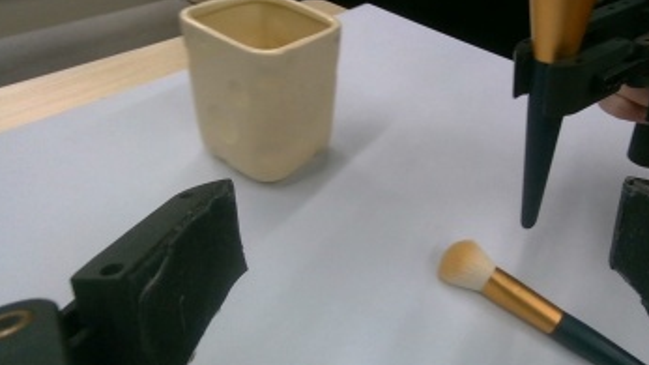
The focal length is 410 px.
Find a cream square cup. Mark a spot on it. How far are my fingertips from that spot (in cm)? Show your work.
Where the fingertips would meet: pixel (418, 195), depth ≈ 11.4 cm
Cream square cup: pixel (259, 23), depth ≈ 30.8 cm
Ahead = object depth - fingertip depth = 30.8 - 11.4 = 19.4 cm
Right of the fingertips ≈ -10.5 cm
Down from the fingertips ≈ -11.8 cm
Total distance = sqrt(ahead^2 + right^2 + down^2) = sqrt(19.4^2 + (-10.5)^2 + (-11.8)^2) = 25.0 cm
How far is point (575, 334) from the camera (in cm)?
23.6
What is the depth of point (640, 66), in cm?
16.8
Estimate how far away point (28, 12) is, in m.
1.170
